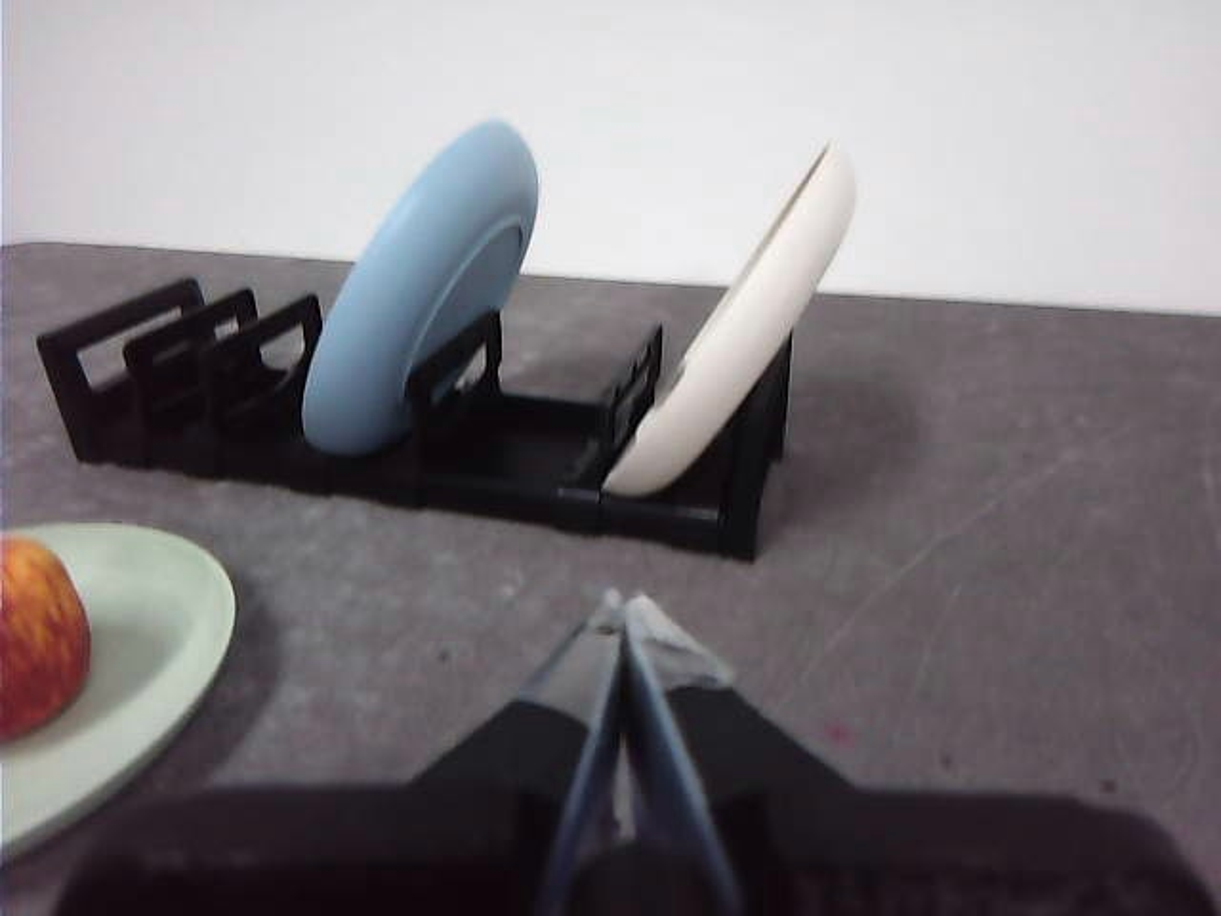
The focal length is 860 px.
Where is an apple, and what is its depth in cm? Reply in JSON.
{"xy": [37, 640], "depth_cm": 30.2}
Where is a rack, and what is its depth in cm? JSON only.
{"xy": [479, 447], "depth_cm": 50.9}
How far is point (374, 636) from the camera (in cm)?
37.2
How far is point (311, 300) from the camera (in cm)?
53.4
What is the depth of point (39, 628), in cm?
30.3
